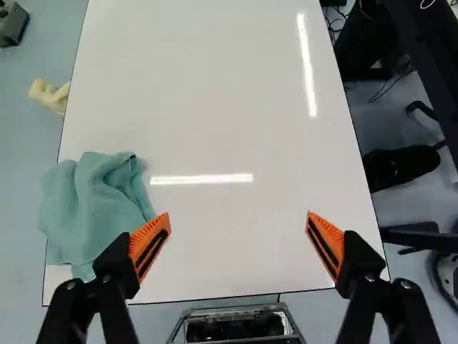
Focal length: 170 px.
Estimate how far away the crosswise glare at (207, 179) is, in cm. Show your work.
True span ≈ 19.3 cm
Opposite edges: (150, 181), (252, 178)
Span in the image = √((252 - 150)² + (181 - 178)²) = 102 px
Distance = focal length · true span / span in the image = 170 · 19.3 / 102 = 32.2 cm
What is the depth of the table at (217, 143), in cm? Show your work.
True span ≈ 59.8 cm
Opposite edges: (58, 156), (354, 132)
Span in the image = √((354 - 58)² + (156 - 132)²) = 297 px
Distance = focal length · true span / span in the image = 170 · 59.8 / 297 = 34.2 cm
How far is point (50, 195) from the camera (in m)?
0.27
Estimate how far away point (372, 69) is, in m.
1.22
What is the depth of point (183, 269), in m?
0.28
